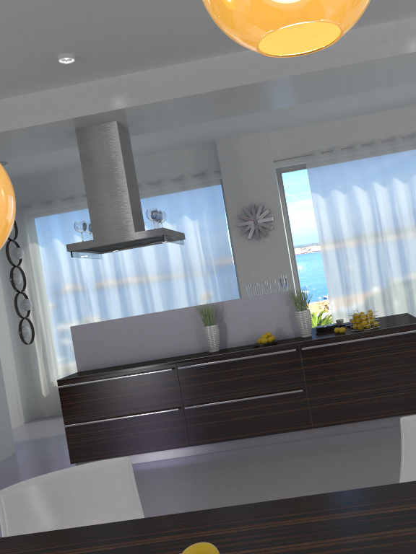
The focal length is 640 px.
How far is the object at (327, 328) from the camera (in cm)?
623.0
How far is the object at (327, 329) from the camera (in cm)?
623.0
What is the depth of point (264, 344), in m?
5.83
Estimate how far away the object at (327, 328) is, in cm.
623.0
